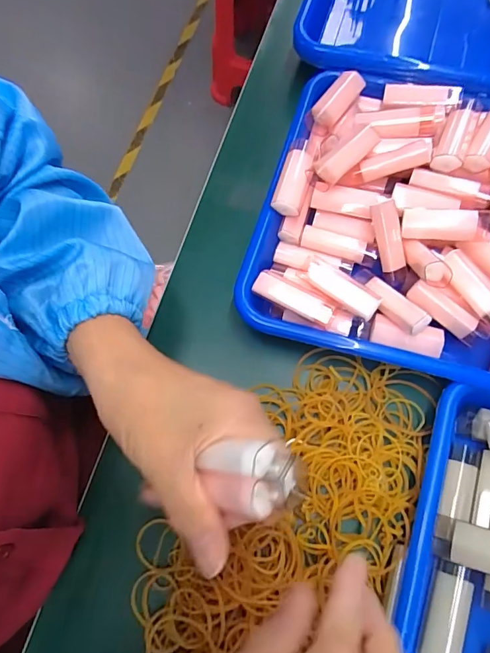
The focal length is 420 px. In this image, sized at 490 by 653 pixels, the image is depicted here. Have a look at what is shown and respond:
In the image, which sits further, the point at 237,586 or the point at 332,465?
the point at 332,465

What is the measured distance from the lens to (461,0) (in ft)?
1.512

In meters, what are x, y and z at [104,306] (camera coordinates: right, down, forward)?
(-0.078, -0.010, 0.242)

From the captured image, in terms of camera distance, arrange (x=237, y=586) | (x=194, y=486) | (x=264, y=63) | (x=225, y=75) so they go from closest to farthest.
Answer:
1. (x=194, y=486)
2. (x=237, y=586)
3. (x=264, y=63)
4. (x=225, y=75)

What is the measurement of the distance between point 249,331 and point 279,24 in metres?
0.343

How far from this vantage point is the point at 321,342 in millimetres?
289

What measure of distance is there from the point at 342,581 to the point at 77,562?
0.220 meters

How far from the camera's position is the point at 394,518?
0.265 metres

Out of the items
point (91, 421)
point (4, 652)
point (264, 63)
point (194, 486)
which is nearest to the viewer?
point (194, 486)

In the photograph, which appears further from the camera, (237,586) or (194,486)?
(237,586)

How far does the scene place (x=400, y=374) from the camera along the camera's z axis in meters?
0.304

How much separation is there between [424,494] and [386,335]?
110mm

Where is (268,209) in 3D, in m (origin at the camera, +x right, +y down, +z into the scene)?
(0.019, -0.089, 0.331)

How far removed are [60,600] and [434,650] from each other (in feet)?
0.821

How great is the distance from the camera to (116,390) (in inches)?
8.47

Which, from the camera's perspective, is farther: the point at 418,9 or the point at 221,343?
the point at 418,9

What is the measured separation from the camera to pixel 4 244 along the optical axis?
0.801 feet

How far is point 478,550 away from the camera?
0.224 metres

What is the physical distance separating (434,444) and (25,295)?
0.878ft

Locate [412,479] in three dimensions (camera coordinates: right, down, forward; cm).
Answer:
(11.4, 10.5, 27.6)

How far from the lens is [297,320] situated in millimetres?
298

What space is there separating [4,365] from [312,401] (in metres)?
0.186

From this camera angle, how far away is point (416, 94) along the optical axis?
0.350m
